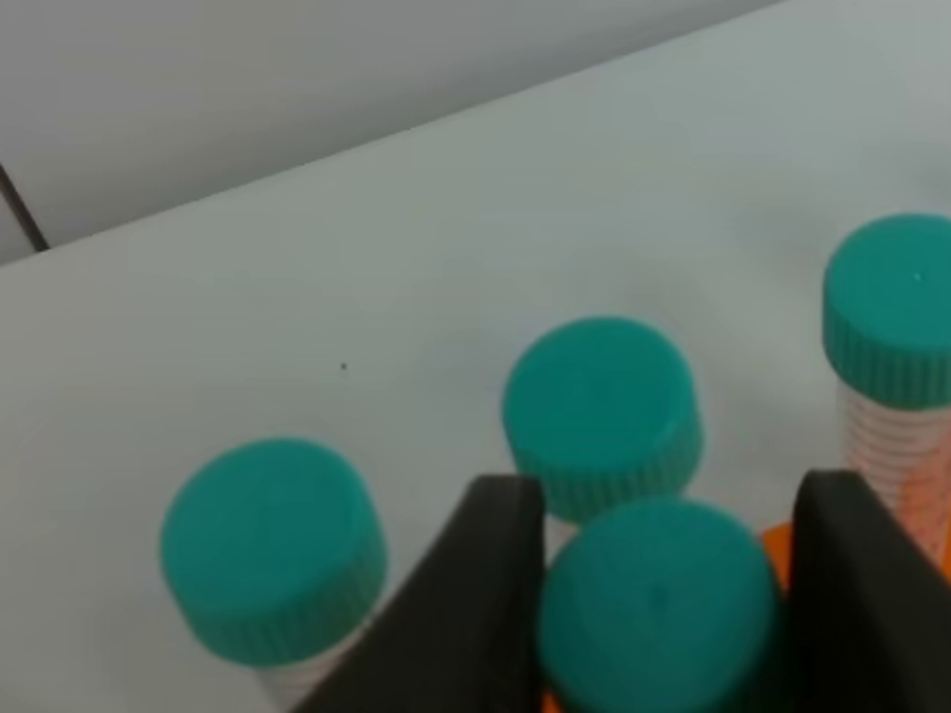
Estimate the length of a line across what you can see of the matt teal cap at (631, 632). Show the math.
Physical span ≈ 1.9 cm
Endpoints: (539, 632), (784, 632)
Span in pixels = 784 − 539 = 245 px
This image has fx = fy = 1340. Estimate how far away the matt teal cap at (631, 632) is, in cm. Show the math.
Depth = focal length × physical span / span in pixels = 1340 × 1.9 / 245 = 10.4 cm
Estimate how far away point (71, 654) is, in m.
0.265
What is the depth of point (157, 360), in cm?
31.7
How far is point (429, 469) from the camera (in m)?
0.289
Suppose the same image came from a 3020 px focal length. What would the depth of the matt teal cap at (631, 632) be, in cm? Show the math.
Depth = focal length × physical span / span in pixels = 3020 × 1.9 / 245 = 23.4 cm
